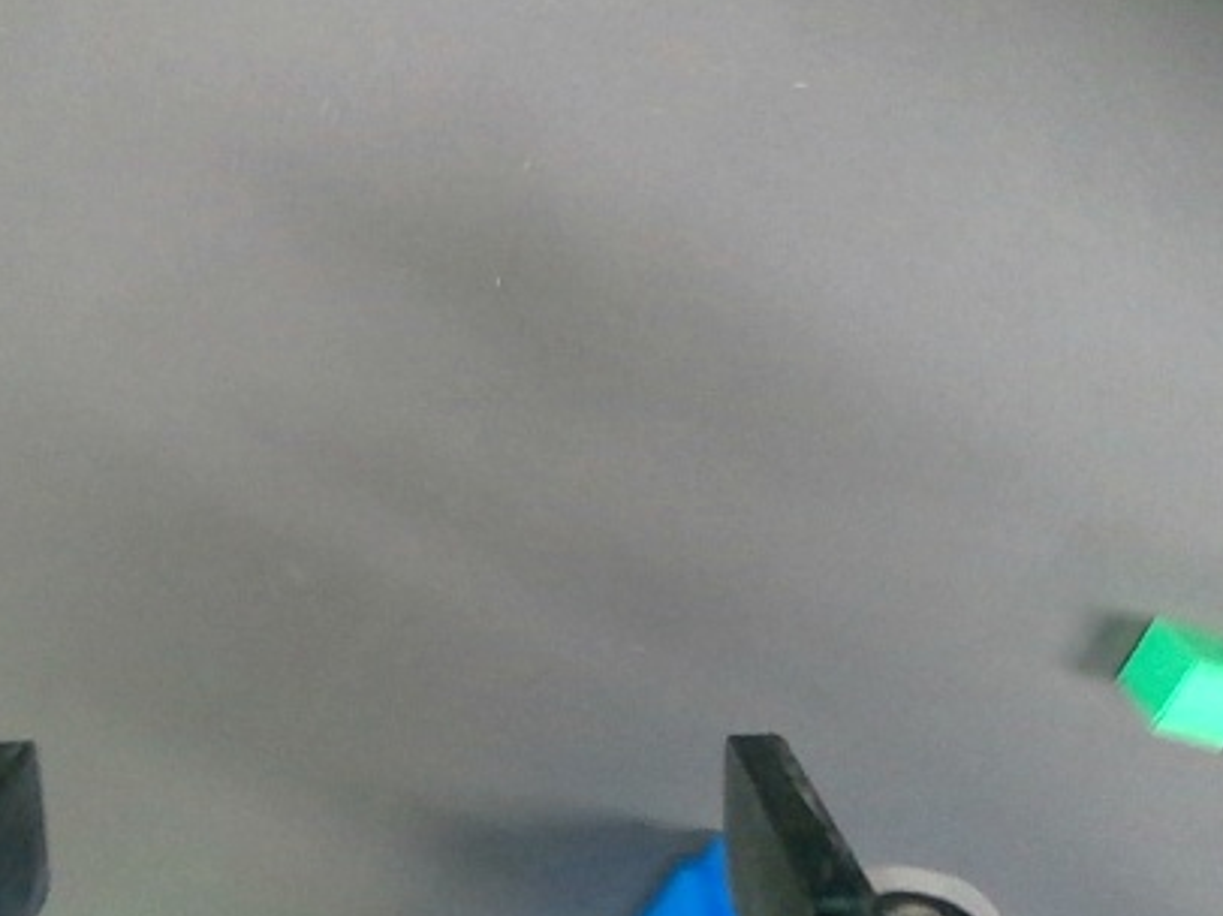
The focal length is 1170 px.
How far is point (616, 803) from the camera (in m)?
0.562
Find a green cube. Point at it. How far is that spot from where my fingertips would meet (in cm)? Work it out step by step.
Where the fingertips would meet: pixel (387, 816), depth ≈ 16.4 cm
Green cube: pixel (1191, 679), depth ≈ 50.2 cm
Forward = object depth - fingertip depth = 50.2 - 16.4 = 33.8 cm
Right of the fingertips ≈ 32.7 cm
Down from the fingertips ≈ 7.0 cm
Straight-line distance = sqrt(forward^2 + right^2 + down^2) = sqrt(33.8^2 + 32.7^2 + 7.0^2) = 47.5 cm
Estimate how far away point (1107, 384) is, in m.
0.478
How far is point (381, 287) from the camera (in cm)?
46.7
